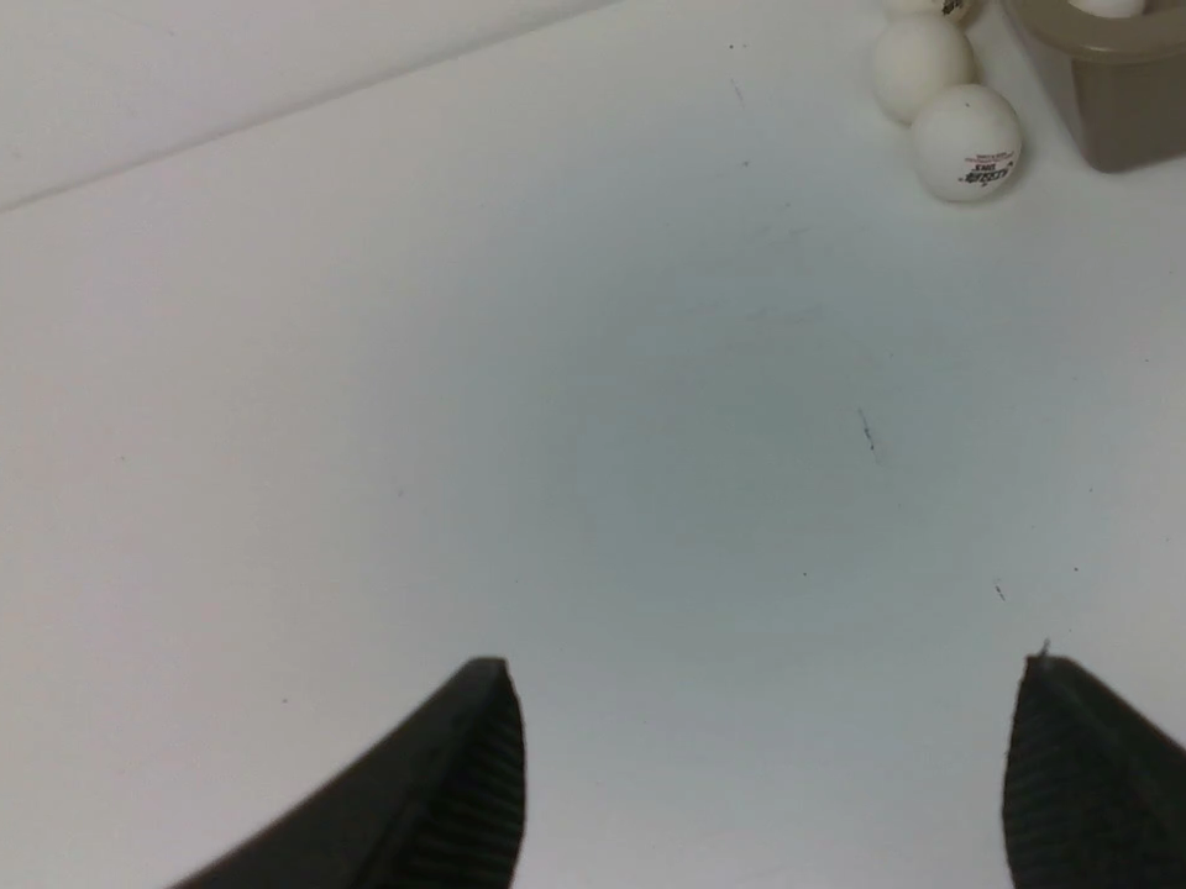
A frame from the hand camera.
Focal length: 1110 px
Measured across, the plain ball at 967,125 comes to 4 centimetres.
